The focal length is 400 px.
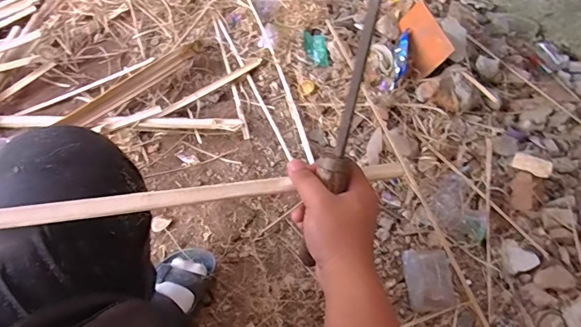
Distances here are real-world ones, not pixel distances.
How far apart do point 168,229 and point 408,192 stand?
53.0cm

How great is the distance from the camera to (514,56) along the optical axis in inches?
45.30

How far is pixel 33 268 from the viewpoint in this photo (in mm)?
373

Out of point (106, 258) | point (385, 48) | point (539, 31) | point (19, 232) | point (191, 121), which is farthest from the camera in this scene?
point (539, 31)

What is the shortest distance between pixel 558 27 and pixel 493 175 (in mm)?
595

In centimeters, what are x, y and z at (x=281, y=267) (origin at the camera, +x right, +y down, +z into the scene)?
(-1.7, 21.3, 82.1)

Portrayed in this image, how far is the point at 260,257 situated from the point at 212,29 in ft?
2.175

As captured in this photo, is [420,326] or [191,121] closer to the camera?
[420,326]

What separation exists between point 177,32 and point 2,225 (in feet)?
2.875

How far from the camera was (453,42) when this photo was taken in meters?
1.030

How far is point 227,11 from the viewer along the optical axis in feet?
3.741

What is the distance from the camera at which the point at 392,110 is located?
0.995 m

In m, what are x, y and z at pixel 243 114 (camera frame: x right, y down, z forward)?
(-0.118, -0.122, 1.007)

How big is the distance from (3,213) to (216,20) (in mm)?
887

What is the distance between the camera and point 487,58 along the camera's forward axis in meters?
1.065

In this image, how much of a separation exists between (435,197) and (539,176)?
226 mm

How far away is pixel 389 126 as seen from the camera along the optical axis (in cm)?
98.3

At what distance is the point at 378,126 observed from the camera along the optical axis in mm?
980

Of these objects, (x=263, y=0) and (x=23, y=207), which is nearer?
(x=23, y=207)

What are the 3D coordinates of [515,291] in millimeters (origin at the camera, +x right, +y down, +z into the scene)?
(460, 261, 824)

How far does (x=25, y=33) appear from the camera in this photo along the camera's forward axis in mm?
1024

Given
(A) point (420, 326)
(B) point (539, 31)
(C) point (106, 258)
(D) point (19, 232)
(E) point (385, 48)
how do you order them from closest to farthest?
(D) point (19, 232) → (C) point (106, 258) → (A) point (420, 326) → (E) point (385, 48) → (B) point (539, 31)
